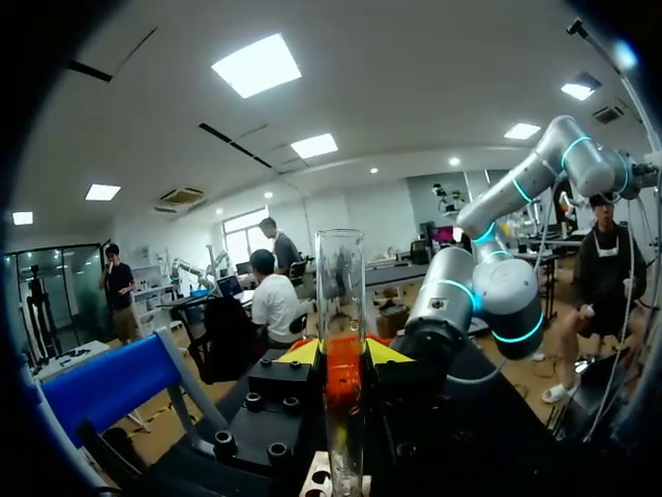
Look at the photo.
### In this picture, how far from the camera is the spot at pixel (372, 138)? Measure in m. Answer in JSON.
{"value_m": 2.966}

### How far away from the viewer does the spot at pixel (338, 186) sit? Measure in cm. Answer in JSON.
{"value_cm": 499.7}

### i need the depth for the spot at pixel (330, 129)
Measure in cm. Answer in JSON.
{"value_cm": 253.8}

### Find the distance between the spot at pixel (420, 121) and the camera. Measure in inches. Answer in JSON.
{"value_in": 98.3}

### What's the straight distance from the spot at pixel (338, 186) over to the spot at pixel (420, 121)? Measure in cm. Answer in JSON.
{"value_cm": 276.9}

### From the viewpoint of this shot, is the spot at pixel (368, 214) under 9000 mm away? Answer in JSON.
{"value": true}

